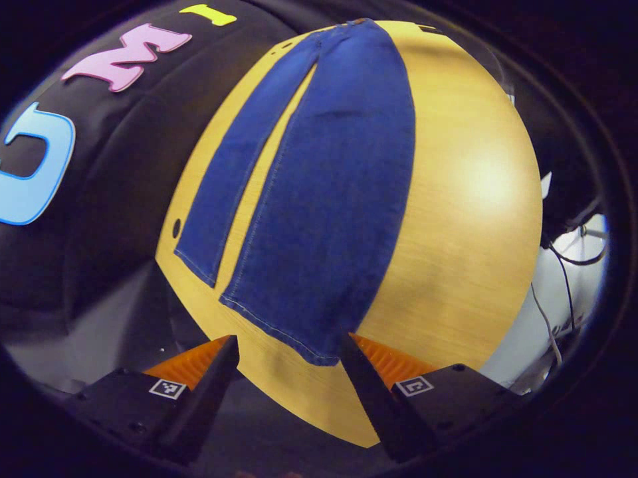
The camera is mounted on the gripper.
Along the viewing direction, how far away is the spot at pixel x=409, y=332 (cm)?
14.7
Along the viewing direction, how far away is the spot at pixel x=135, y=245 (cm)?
45.3
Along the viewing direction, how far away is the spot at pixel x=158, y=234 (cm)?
53.4
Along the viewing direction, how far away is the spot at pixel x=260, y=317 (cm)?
23.7
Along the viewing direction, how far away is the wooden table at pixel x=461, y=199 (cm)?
14.7
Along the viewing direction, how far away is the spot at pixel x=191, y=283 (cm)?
35.3
